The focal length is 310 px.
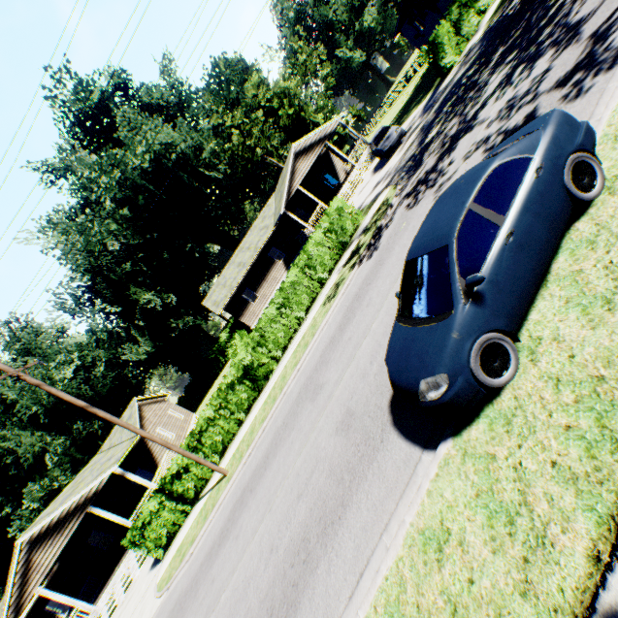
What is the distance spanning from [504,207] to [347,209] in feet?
48.6

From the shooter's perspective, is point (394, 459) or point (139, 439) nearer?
point (394, 459)

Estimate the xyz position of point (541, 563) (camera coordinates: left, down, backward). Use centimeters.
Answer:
(-211, 230, -282)

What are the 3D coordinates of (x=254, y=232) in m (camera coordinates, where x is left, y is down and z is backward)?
(5.98, -8.47, -34.26)

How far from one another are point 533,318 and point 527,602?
3150 millimetres

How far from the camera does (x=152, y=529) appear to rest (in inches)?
591

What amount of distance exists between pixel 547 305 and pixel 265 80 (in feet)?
176

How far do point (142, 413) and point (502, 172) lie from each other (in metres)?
30.8

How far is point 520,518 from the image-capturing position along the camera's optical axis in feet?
10.3

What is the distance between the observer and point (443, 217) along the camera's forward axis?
4765mm

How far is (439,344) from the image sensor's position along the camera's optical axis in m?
4.13

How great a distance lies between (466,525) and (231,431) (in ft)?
47.0

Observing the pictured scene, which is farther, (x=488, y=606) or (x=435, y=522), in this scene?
(x=435, y=522)

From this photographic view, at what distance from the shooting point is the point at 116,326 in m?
60.8

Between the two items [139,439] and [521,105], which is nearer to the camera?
[521,105]

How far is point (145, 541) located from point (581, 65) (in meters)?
23.3

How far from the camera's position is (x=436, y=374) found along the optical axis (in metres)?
4.05

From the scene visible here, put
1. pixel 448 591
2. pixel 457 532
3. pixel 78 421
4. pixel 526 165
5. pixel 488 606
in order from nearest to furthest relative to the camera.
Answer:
pixel 488 606, pixel 448 591, pixel 457 532, pixel 526 165, pixel 78 421

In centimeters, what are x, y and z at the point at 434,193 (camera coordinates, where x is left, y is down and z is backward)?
(-426, -393, -1056)

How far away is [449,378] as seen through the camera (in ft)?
13.1

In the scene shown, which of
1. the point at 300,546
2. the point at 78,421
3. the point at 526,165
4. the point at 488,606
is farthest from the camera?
the point at 78,421

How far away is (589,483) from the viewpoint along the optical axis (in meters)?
2.84

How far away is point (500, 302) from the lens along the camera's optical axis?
406 centimetres
